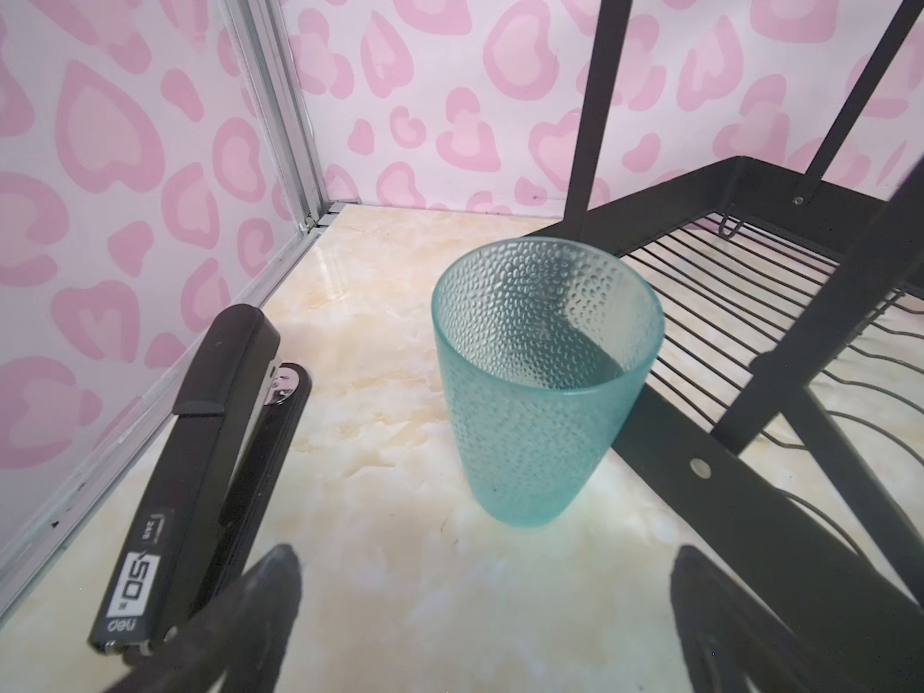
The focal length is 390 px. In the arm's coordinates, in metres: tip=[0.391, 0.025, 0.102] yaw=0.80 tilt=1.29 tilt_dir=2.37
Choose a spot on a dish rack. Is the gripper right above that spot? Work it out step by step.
Dish rack: at (863, 272)
Where the gripper would land: (474, 663)
Error right in the picture ≈ 0.095 m
Error up in the picture ≈ 0.045 m
Picture right, in the arm's axes = (cos(yaw), sin(yaw)) = (cos(0.80), sin(0.80)) = (0.697, 0.717)
Picture up, in the arm's axes = (-sin(yaw), cos(yaw)) = (-0.717, 0.697)
Move = error right × picture right + error up × picture up = 0.095 × (0.697, 0.717) + 0.045 × (-0.717, 0.697) = (0.034, 0.099) m
Target = tip + move = (0.391, 0.025) + (0.034, 0.099) = (0.425, 0.124) m
Length of the move = √(0.034² + 0.099²) = 0.105 m
Lined up (within 0.02 m)? 0.105 ≥ 0.02, so no
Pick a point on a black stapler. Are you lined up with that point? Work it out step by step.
Black stapler: at (243, 395)
Where the gripper would land: (474, 663)
Error right in the picture ≈ -0.116 m
Error up in the picture ≈ 0.092 m
Picture right, in the arm's axes = (cos(yaw), sin(yaw)) = (cos(0.80), sin(0.80)) = (0.697, 0.717)
Picture up, in the arm's axes = (-sin(yaw), cos(yaw)) = (-0.717, 0.697)
Move = error right × picture right + error up × picture up = -0.116 × (0.697, 0.717) + 0.092 × (-0.717, 0.697) = (-0.147, -0.019) m
Target = tip + move = (0.391, 0.025) + (-0.147, -0.019) = (0.244, 0.006) m
Length of the move = √((-0.147)² + (-0.019)²) = 0.148 m
Lined up (within 0.02 m)? 0.148 ≥ 0.02, so no
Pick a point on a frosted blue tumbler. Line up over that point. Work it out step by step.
Frosted blue tumbler: at (520, 402)
Where the gripper would land: (474, 663)
Error right in the picture ≈ 0.012 m
Error up in the picture ≈ 0.035 m
Picture right, in the arm's axes = (cos(yaw), sin(yaw)) = (cos(0.80), sin(0.80)) = (0.697, 0.717)
Picture up, in the arm's axes = (-sin(yaw), cos(yaw)) = (-0.717, 0.697)
Move = error right × picture right + error up × picture up = 0.012 × (0.697, 0.717) + 0.035 × (-0.717, 0.697) = (-0.017, 0.033) m
Target = tip + move = (0.391, 0.025) + (-0.017, 0.033) = (0.374, 0.058) m
Length of the move = √((-0.017)² + 0.033²) = 0.037 m
Lined up before the move (within 0.02 m)? 0.037 ≥ 0.02, so no
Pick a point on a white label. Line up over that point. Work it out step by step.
White label: at (139, 569)
Where the gripper would land: (474, 663)
Error right in the picture ≈ -0.128 m
Error up in the picture ≈ 0.020 m
Picture right, in the arm's axes = (cos(yaw), sin(yaw)) = (cos(0.80), sin(0.80)) = (0.697, 0.717)
Picture up, in the arm's axes = (-sin(yaw), cos(yaw)) = (-0.717, 0.697)
Move = error right × picture right + error up × picture up = -0.128 × (0.697, 0.717) + 0.020 × (-0.717, 0.697) = (-0.104, -0.078) m
Target = tip + move = (0.391, 0.025) + (-0.104, -0.078) = (0.287, -0.053) m
Length of the move = √((-0.104)² + (-0.078)²) = 0.130 m
Lined up before the move (within 0.02 m)? 0.130 ≥ 0.02, so no
